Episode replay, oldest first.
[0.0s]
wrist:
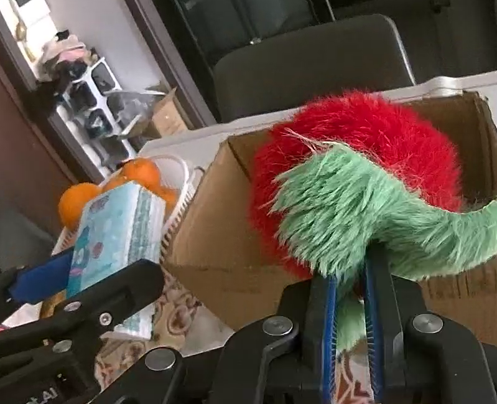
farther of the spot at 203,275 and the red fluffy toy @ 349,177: The spot at 203,275
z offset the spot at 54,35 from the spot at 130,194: 1.601m
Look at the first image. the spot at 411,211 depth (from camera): 0.107m
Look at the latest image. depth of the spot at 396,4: 2.551m
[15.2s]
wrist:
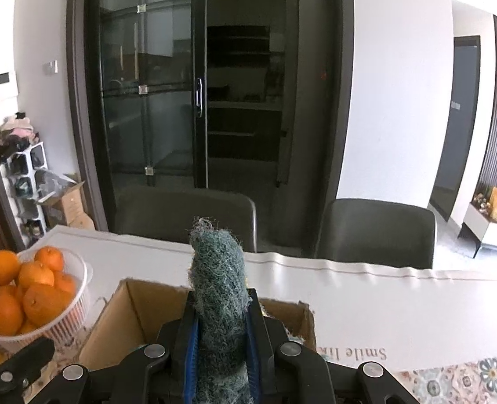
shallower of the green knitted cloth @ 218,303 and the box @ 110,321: The green knitted cloth
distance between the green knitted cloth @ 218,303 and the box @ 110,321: 0.244m
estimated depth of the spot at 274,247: 1.825m
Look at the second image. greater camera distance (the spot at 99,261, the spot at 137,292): The spot at 99,261
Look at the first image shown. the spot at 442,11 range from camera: 1.317m
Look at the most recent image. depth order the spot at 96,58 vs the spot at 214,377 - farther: The spot at 96,58
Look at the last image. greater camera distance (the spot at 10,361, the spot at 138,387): The spot at 10,361
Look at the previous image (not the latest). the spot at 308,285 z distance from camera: 0.103m
